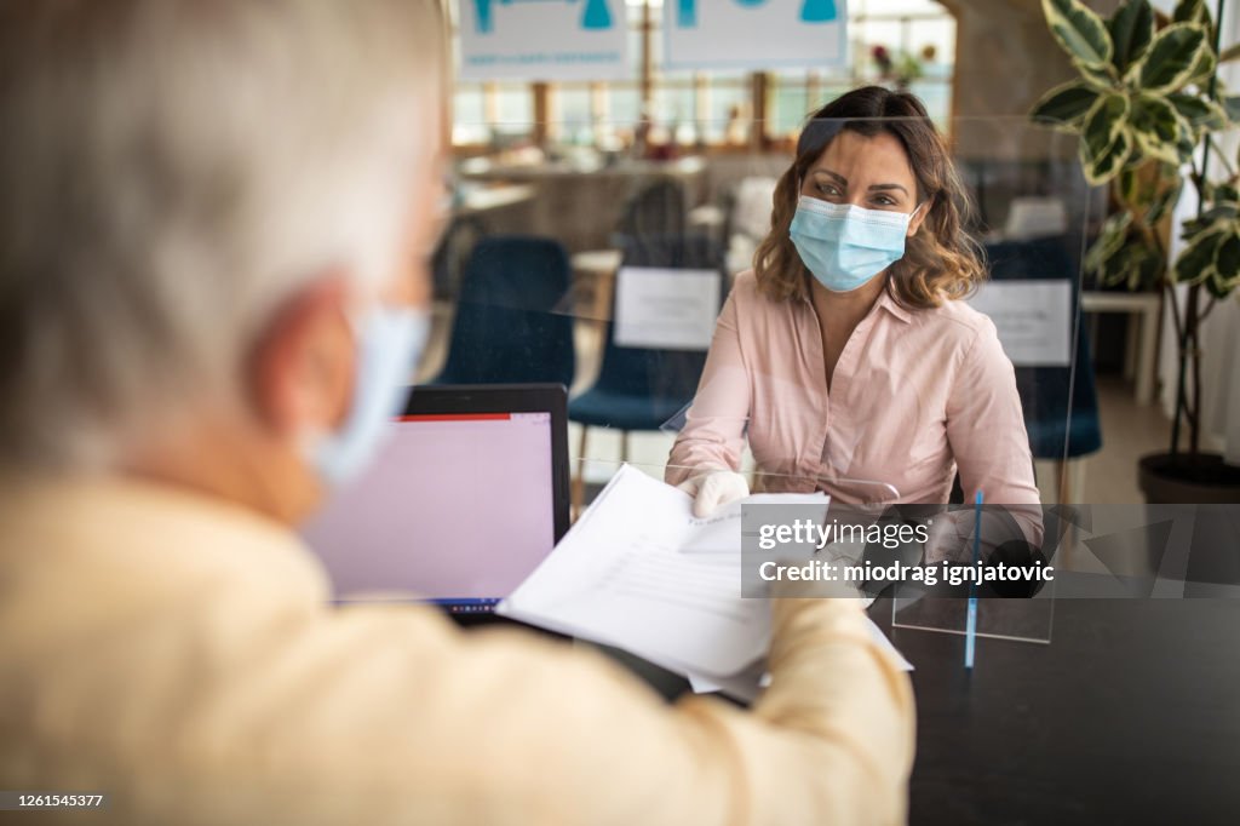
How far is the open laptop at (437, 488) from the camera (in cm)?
107.1
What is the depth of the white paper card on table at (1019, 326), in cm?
143.8
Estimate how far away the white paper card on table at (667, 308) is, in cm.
210.2
